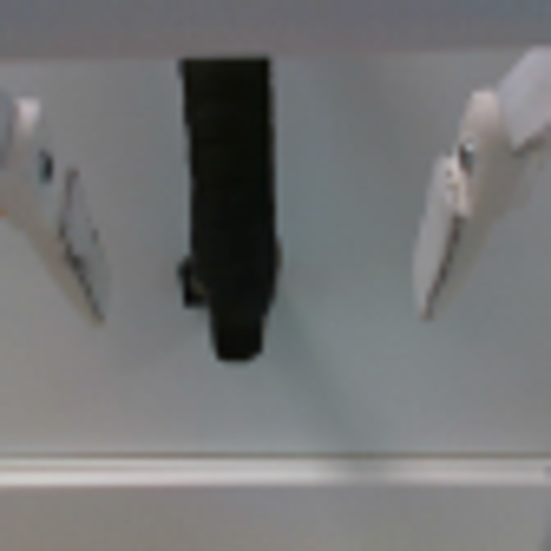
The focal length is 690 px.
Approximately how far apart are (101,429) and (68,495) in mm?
36

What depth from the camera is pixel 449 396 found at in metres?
0.339

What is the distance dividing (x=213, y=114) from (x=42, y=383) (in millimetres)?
179

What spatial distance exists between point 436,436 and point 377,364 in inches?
1.95

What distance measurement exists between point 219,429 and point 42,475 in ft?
0.296

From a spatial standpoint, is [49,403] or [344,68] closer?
[344,68]

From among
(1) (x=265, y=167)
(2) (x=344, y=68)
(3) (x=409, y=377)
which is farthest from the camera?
(3) (x=409, y=377)

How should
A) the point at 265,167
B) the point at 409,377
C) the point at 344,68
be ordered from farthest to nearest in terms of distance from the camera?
1. the point at 409,377
2. the point at 344,68
3. the point at 265,167

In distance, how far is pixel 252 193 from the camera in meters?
0.228

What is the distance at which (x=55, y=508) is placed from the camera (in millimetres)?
342

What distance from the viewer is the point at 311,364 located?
1.088 ft

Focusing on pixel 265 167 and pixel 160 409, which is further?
pixel 160 409

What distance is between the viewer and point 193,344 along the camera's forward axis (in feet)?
1.071

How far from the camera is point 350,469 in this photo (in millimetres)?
343

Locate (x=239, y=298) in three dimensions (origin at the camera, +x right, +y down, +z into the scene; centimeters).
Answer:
(-1.5, 0.8, 23.9)

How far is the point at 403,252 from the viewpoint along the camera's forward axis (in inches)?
12.33

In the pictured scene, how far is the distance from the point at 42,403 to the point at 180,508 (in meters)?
0.085

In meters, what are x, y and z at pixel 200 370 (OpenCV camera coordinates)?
(-0.039, 0.045, 0.331)

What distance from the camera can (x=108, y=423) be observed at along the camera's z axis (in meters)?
0.340

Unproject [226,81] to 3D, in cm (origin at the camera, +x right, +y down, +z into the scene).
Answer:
(-1.7, -6.0, 21.4)

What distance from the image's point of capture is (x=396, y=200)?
0.304 meters

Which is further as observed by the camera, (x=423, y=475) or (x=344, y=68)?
(x=423, y=475)

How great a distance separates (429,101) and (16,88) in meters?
0.170
